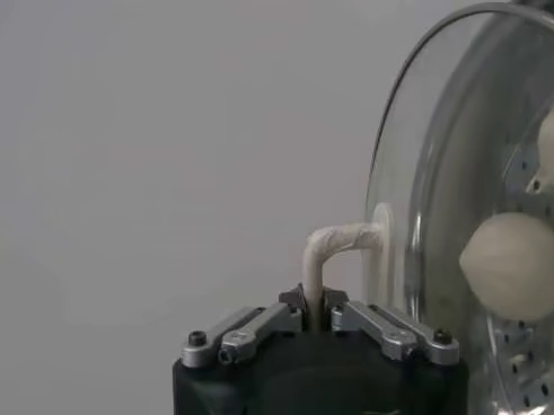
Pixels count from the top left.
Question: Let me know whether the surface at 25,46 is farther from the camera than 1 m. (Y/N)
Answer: N

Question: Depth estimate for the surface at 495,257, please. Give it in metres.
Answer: Close to 0.237 m.

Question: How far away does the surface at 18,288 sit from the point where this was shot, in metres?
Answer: Depth: 0.478 m.

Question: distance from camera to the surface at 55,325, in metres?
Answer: Roughly 0.482 m from the viewpoint.

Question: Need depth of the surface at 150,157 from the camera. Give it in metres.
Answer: Roughly 0.490 m.

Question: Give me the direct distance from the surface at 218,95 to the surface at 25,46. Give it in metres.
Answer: That's roughly 0.252 m.

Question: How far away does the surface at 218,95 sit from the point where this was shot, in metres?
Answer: 0.496 m, roughly.

